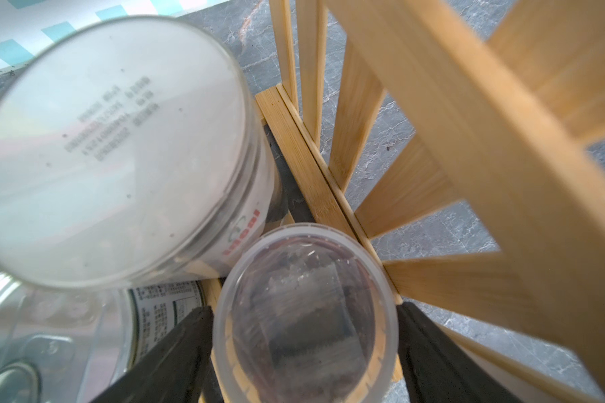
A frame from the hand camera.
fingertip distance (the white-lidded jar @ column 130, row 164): 84 mm
